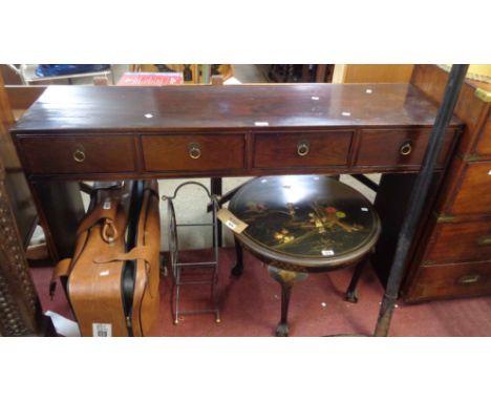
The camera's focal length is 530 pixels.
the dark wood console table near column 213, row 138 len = 143 centimeters.
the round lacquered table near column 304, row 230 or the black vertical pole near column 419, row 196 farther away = The round lacquered table.
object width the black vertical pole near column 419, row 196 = 4 centimeters.
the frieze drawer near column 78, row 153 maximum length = 36 centimeters.
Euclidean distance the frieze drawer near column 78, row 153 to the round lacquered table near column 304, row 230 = 80 centimeters.
